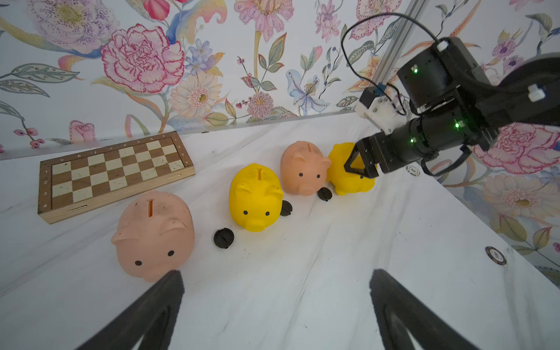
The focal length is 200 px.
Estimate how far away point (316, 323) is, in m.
0.302
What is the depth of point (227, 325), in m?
0.281
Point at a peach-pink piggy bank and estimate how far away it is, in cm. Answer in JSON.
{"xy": [152, 239], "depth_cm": 24.7}
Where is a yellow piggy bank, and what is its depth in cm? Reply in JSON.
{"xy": [255, 191], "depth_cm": 32.0}
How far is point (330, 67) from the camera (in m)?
0.656
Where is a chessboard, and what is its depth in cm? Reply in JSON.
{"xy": [90, 179], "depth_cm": 35.7}
